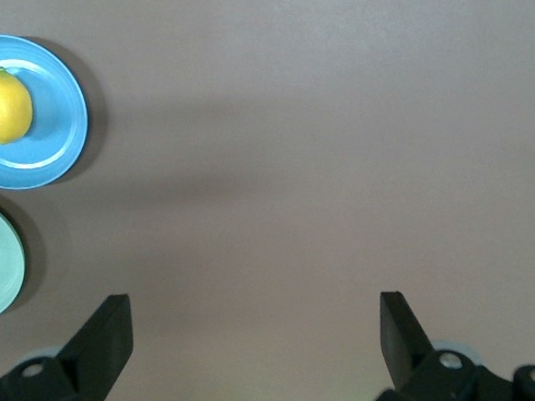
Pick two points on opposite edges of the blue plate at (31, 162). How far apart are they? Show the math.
Real span ≈ 19.7 cm
Edge pixels: (9, 36), (9, 188)
Apparent span = 188 - 36 = 152 px
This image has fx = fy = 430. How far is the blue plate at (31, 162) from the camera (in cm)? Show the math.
Distance from the camera = focal length × real span / apparent span = 430 × 19.7 / 152 = 55.7 cm
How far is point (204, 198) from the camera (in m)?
0.587
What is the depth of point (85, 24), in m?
0.537
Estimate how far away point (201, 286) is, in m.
0.613
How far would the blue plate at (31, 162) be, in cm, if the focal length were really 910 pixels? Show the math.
Distance from the camera = focal length × real span / apparent span = 910 × 19.7 / 152 = 117.9 cm
